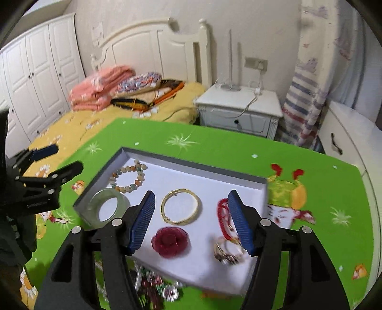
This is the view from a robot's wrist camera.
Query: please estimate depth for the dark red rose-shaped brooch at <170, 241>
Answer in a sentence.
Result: It's 6.4 in away.
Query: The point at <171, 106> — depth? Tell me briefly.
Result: About 34.5 in.
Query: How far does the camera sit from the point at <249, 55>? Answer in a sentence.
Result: The point at <249, 55> sits about 32.9 in away.
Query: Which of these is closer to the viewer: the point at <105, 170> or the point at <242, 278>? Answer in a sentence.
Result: The point at <242, 278> is nearer the lens.
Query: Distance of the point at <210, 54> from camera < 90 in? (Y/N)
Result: Y
